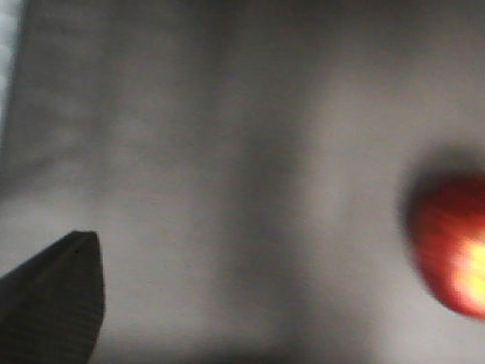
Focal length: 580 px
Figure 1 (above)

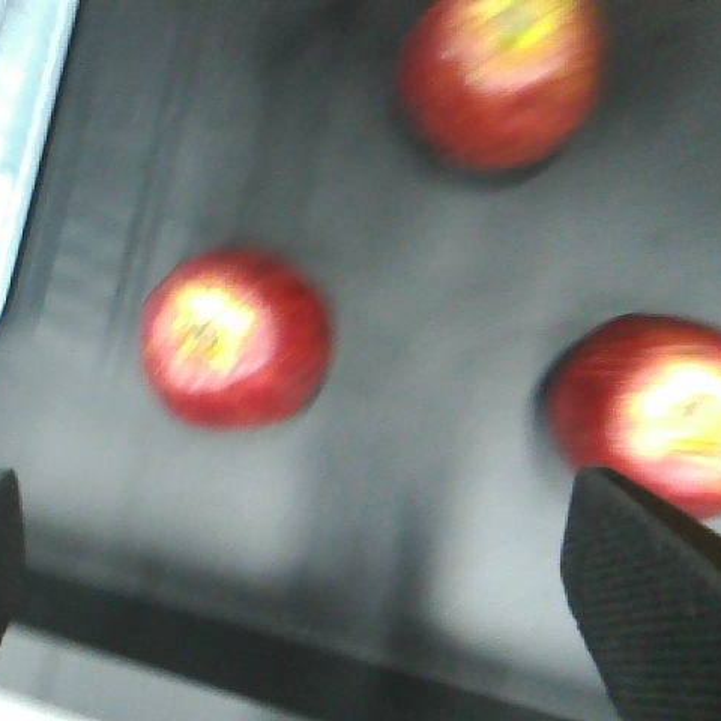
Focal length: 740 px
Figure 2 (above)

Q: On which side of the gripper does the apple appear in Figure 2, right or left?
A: left
